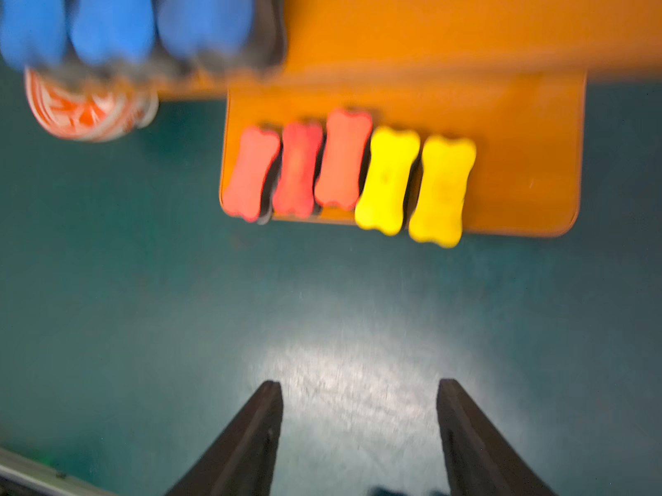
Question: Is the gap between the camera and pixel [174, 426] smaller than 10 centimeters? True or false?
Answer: false

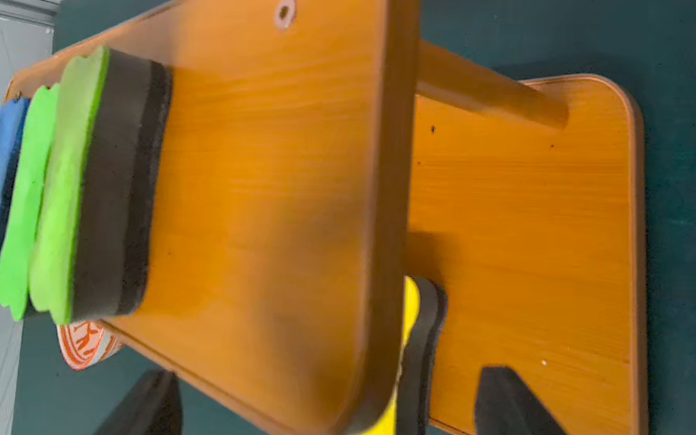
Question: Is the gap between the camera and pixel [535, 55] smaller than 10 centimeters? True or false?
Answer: false

